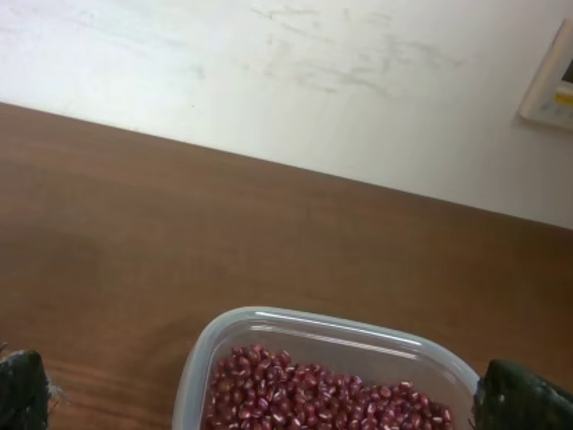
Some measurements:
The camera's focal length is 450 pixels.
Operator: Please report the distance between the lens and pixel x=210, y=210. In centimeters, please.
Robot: ~47.6 cm
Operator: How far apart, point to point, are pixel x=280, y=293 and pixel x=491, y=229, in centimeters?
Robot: ~35.9 cm
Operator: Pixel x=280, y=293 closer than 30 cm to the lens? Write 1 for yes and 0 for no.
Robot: 0
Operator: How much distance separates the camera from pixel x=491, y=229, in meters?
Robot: ~0.610 m
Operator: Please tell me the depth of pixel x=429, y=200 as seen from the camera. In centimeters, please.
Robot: ~64.1 cm
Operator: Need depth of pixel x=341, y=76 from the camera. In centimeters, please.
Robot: ~56.7 cm
